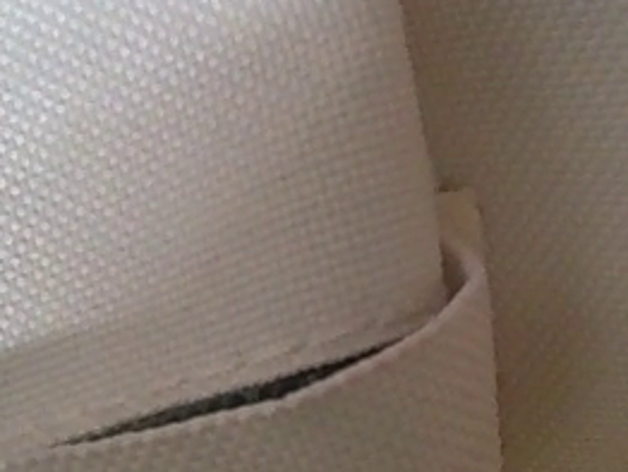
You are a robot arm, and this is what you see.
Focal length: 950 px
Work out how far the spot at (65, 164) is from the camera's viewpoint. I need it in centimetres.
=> Depth: 8.0 cm.
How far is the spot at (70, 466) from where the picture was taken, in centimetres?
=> Depth: 7.7 cm.
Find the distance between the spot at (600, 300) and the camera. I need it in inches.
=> About 3.2 in.
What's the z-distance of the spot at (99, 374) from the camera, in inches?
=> Maybe 3.2 in.
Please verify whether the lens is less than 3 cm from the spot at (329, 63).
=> no
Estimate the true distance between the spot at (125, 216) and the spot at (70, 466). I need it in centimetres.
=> It comes to 2.1 cm.
